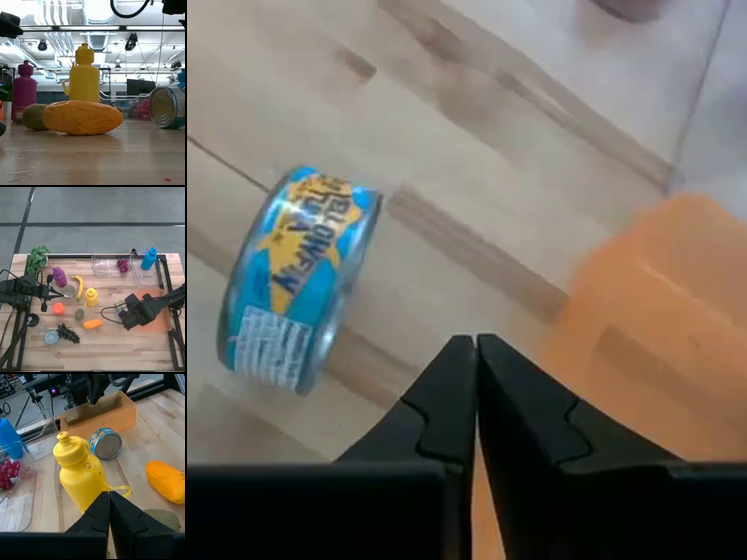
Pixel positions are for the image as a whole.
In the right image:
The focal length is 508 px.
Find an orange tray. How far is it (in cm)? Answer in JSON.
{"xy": [688, 342], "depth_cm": 27.6}
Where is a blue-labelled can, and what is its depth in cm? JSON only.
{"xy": [299, 280], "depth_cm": 15.9}
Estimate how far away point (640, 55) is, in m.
0.298
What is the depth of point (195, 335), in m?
0.229
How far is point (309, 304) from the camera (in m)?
0.160
